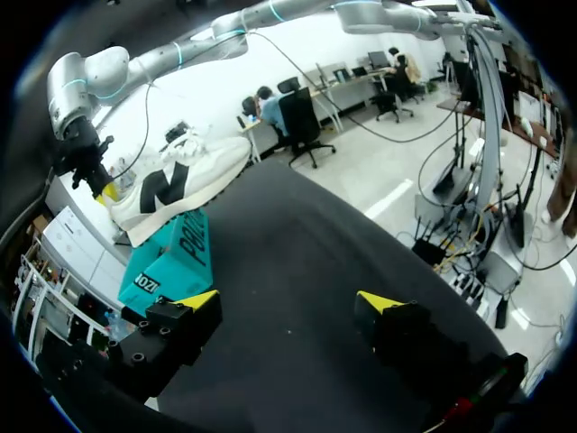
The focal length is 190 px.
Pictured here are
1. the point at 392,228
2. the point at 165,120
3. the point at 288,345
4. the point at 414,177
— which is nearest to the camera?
the point at 288,345

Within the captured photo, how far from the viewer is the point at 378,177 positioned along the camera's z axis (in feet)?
5.46

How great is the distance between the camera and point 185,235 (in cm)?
47.6

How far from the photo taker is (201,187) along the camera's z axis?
10.17 inches

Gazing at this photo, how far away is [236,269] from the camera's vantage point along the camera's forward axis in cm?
46.2

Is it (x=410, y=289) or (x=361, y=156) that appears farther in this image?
(x=361, y=156)

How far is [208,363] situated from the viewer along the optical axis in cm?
28.9

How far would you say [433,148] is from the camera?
1.58 meters

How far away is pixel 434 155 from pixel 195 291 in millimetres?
2271

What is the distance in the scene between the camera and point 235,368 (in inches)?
10.53

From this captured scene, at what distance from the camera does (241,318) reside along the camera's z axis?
0.35 m

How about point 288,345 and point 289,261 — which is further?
point 289,261

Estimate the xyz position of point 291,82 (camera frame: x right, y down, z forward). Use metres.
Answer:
(0.030, -1.460, 1.618)

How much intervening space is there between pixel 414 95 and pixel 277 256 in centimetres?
437.2

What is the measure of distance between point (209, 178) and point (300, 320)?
27.6 cm

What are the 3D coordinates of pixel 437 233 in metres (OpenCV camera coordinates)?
(0.851, 0.067, 0.844)

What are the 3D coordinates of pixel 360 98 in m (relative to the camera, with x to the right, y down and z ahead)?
(1.516, -2.605, 3.233)

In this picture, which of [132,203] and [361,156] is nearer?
[132,203]

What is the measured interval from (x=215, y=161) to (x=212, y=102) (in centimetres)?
302.0

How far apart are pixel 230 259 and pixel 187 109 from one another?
9.734 ft

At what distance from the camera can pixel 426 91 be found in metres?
2.70

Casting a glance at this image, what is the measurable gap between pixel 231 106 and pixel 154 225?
3047 millimetres

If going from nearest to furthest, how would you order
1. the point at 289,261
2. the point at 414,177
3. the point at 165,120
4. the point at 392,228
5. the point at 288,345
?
the point at 288,345 → the point at 289,261 → the point at 392,228 → the point at 414,177 → the point at 165,120
